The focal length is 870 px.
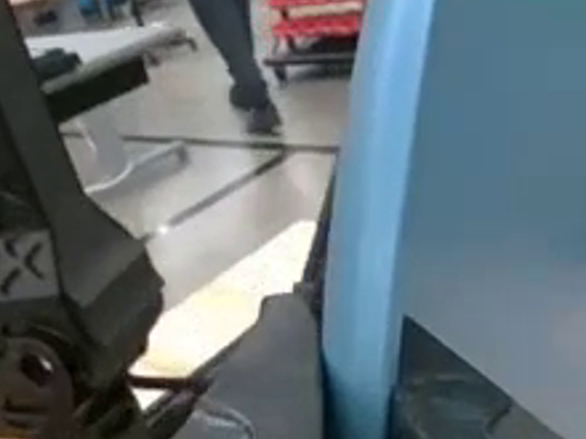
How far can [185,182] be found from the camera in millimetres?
3430

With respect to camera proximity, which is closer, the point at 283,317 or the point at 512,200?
the point at 283,317

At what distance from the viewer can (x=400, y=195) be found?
86 mm

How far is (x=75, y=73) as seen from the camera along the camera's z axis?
103.3 cm

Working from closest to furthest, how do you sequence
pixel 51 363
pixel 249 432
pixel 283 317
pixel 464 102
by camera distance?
1. pixel 249 432
2. pixel 283 317
3. pixel 464 102
4. pixel 51 363

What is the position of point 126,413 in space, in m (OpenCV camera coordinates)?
(-0.087, 0.101, 0.447)

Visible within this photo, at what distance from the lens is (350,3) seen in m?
4.109

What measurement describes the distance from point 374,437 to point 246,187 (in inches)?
123.82

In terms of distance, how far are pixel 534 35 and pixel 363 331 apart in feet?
0.251

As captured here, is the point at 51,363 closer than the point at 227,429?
No

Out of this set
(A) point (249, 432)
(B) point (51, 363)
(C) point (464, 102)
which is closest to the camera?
(A) point (249, 432)

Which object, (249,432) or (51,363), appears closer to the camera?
(249,432)

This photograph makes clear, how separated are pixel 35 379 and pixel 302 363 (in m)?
0.348

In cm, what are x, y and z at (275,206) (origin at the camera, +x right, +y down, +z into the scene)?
(-6.4, -4.8, 299.8)

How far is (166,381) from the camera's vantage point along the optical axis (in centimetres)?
53.8

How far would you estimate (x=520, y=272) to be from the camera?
0.482ft

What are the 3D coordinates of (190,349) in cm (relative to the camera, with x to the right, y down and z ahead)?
(-7.6, 9.6, 63.6)

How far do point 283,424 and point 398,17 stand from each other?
0.138ft

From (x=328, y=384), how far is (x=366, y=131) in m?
0.025

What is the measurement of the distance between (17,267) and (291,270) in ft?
1.195

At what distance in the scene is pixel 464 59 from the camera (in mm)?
126

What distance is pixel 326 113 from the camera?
3822mm

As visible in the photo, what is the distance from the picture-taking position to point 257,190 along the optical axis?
3.168m
